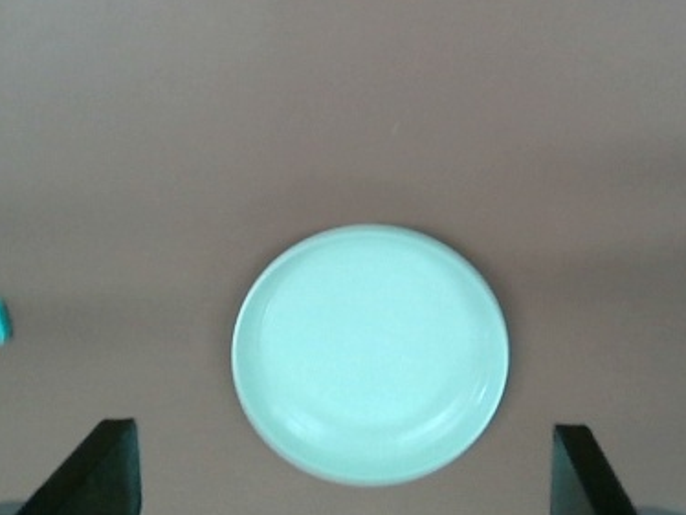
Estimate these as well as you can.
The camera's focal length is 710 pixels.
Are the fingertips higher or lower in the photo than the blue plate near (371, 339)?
Lower
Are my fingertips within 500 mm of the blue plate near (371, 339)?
Yes
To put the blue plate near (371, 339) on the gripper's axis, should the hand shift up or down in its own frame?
Down
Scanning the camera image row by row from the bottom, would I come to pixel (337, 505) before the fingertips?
Yes
